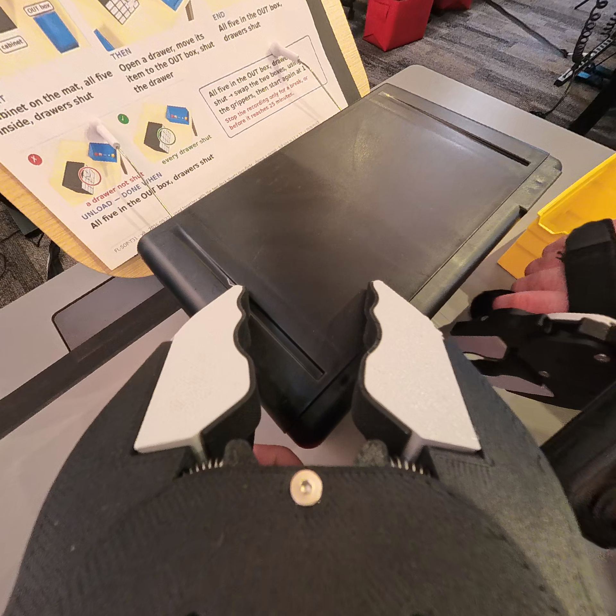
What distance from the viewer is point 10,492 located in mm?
287

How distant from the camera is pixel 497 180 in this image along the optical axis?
17.7cm

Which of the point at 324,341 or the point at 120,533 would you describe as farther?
the point at 324,341

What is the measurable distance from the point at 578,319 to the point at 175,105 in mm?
319

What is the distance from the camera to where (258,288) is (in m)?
0.144

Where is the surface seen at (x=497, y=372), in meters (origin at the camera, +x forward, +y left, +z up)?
(0.223, -0.164, -0.055)

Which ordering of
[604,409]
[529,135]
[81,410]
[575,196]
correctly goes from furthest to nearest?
[529,135]
[575,196]
[81,410]
[604,409]

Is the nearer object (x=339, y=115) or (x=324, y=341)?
(x=324, y=341)

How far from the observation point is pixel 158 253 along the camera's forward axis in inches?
6.17

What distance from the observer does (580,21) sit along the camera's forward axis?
224.5 centimetres

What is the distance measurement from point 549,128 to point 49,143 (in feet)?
2.669

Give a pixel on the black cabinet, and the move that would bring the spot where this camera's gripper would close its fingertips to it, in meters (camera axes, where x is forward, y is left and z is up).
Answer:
(350, 216), offset (0.022, -0.026, 0.048)

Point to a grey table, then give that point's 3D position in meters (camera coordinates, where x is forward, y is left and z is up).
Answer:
(66, 383), at (0.336, 0.313, -0.098)

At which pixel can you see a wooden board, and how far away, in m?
(350, 48), 0.273 m

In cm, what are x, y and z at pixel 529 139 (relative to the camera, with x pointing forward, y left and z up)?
(52.6, -45.1, 34.4)

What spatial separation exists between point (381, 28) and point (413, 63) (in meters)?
0.350

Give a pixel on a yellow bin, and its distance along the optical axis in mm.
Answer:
[573, 213], 431 mm

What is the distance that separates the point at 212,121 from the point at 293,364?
22.1 centimetres

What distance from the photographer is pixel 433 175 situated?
0.590 ft

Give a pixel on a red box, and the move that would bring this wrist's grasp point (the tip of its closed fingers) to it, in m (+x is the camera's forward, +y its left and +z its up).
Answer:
(396,23), offset (1.766, -0.655, 2.091)

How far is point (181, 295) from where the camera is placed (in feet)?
0.488

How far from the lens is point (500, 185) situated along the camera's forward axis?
6.87 inches
